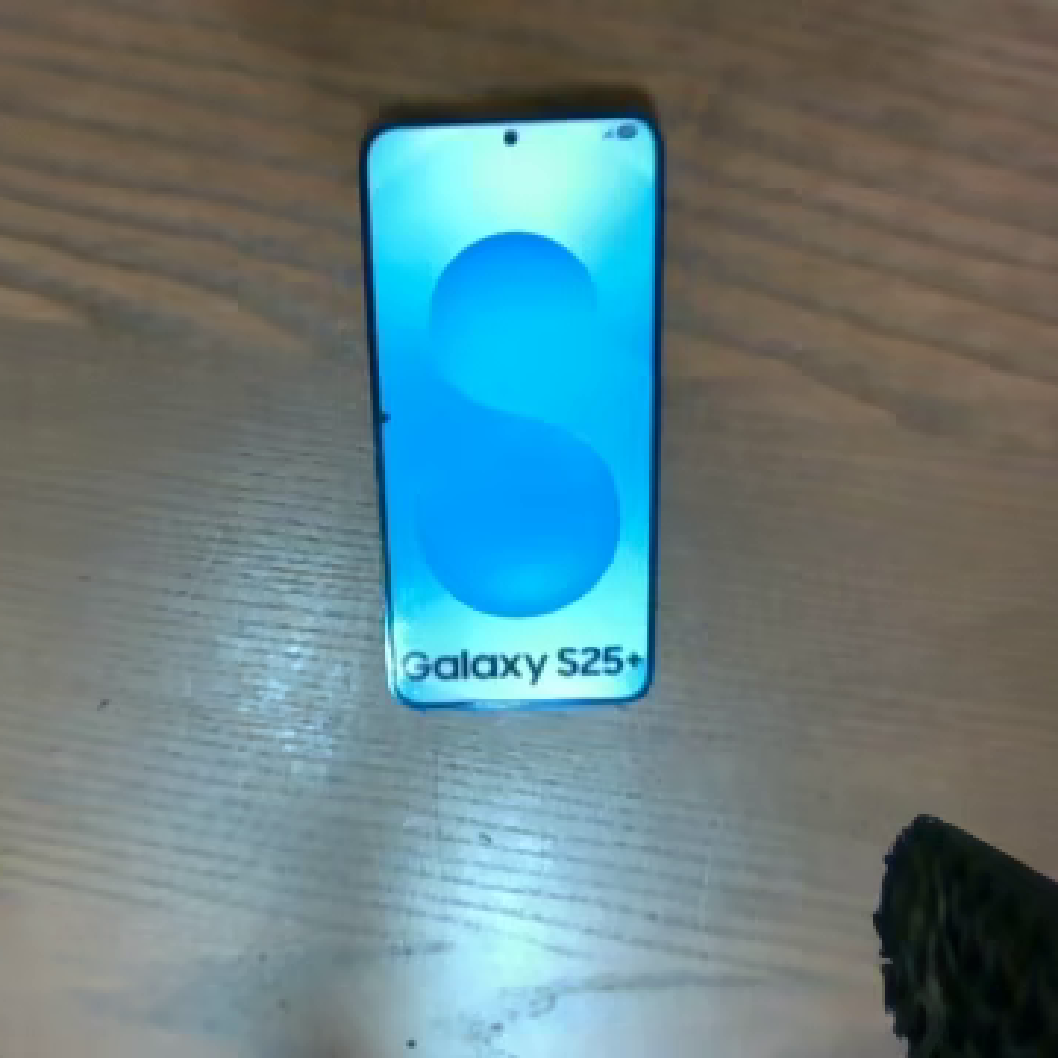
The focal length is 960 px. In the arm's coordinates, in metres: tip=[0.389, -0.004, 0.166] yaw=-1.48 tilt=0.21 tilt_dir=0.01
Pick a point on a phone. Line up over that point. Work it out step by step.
Phone: pixel (506, 201)
Spot straight below the gripper: (418, 503)
Error right in the picture ≈ 0.021 m
Error up in the picture ≈ 0.078 m
Picture right, in the arm's axes = (cos(yaw), sin(yaw)) = (cos(-1.48), sin(-1.48)) = (0.091, -0.996)
Picture up, in the arm's axes = (-sin(yaw), cos(yaw)) = (0.996, 0.091)
Move = error right × picture right + error up × picture up = 0.021 × (0.091, -0.996) + 0.078 × (0.996, 0.091) = (0.080, -0.014) m
Goal = tip + move = (0.389, -0.004) + (0.080, -0.014) = (0.469, -0.018) m
Distance to move = √(0.080² + (-0.014)²) = 0.081 m
Already lined up (within 0.02 m)? 0.081 ≥ 0.02, so no
